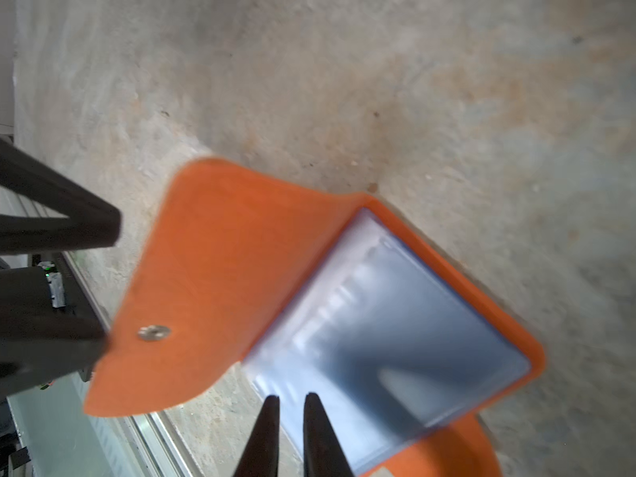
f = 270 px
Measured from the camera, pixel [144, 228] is 7.4 inches away.
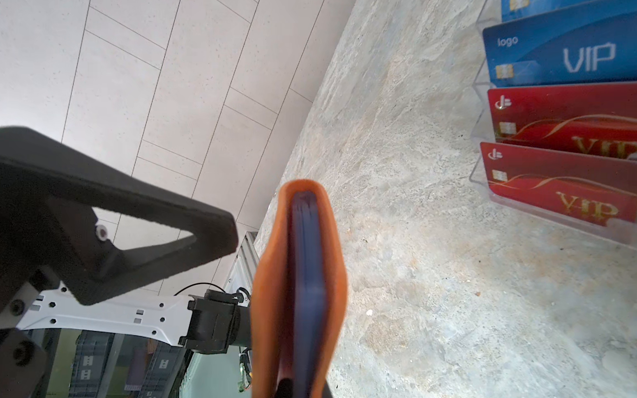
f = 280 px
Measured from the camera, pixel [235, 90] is 25.0 inches away.
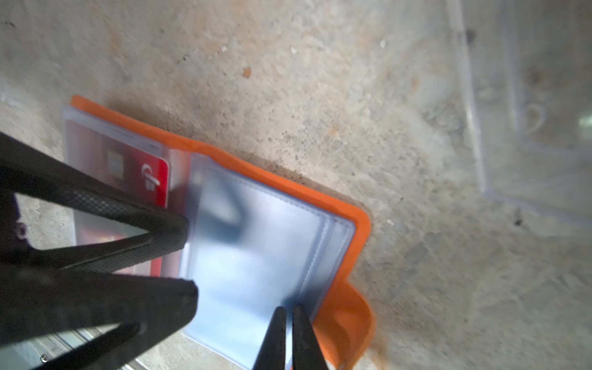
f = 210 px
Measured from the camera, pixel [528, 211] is 2.5 inches away.
